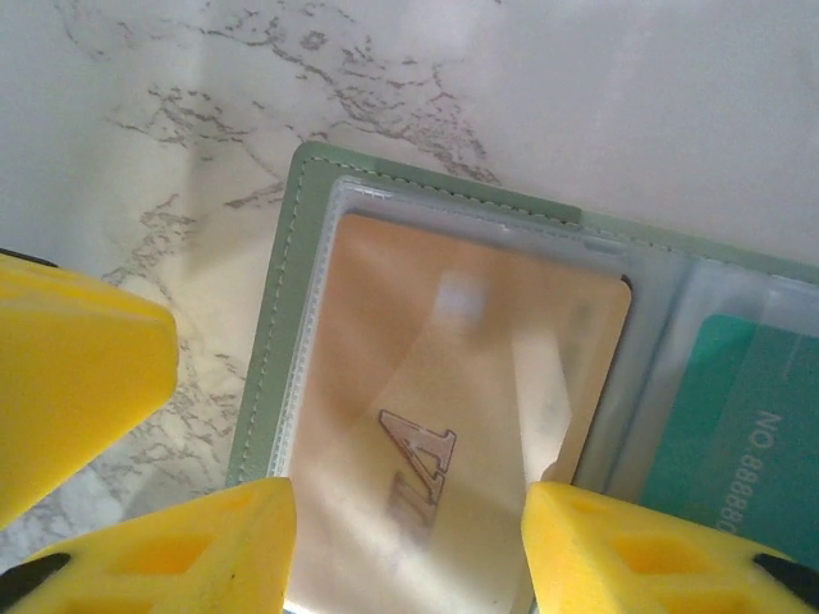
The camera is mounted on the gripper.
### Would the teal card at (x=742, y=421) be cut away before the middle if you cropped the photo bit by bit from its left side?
No.

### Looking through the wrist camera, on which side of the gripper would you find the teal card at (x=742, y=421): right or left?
Right.

